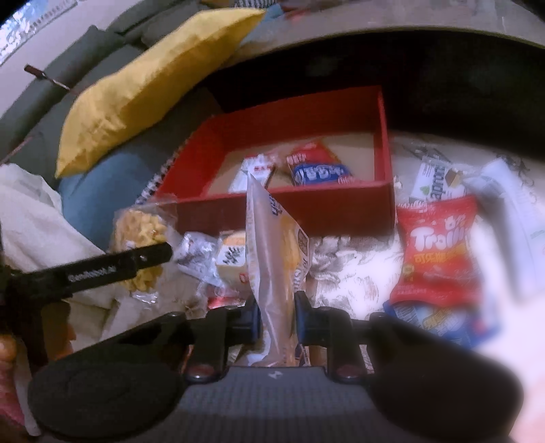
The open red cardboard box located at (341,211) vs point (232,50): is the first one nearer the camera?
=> yes
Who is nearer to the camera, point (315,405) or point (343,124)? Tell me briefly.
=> Pretty sure it's point (315,405).
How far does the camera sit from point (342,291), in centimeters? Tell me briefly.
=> Maybe 21.8cm.
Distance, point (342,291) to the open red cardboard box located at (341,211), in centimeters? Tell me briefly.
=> Around 7.1cm.
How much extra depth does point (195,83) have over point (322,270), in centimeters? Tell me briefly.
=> Roughly 8.5cm farther from the camera.
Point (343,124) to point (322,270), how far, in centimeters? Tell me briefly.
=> About 22.0cm apart.
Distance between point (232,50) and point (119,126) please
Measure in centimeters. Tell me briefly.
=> 20.3cm or so.
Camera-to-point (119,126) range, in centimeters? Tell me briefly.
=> About 30.3cm from the camera.
